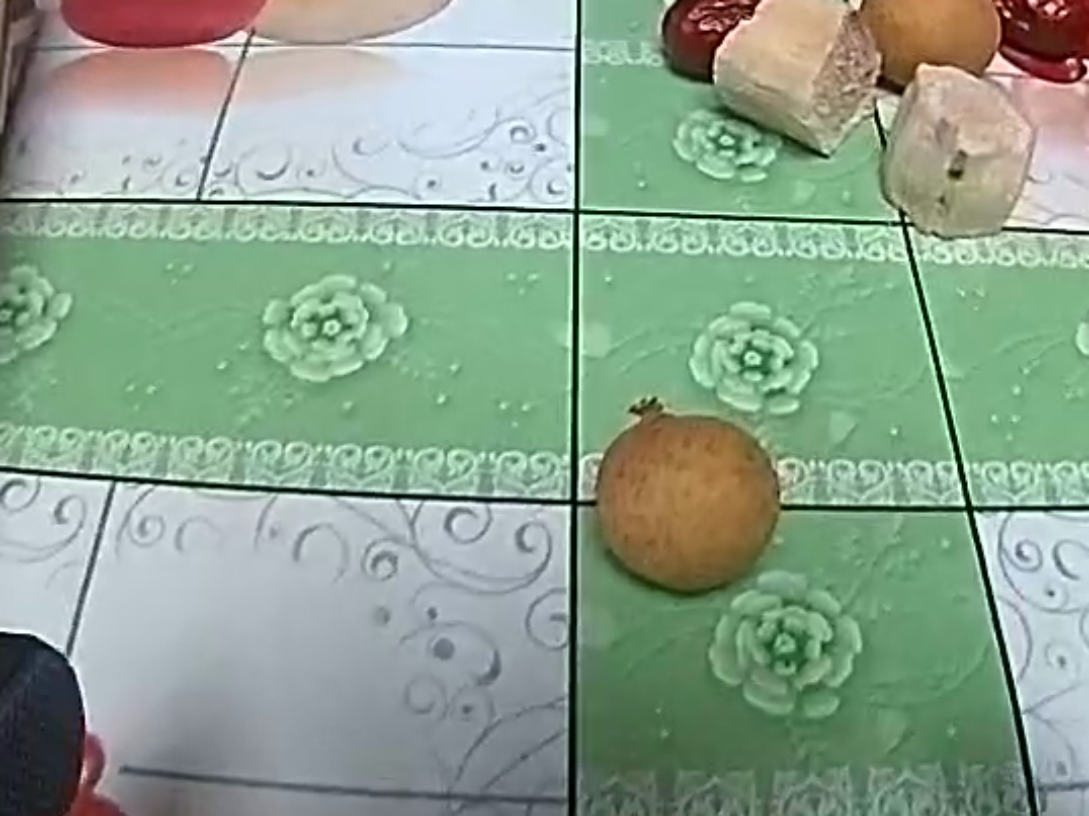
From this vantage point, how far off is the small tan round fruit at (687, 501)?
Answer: 15.5 centimeters.
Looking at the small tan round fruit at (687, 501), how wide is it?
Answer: 2.4 centimeters.
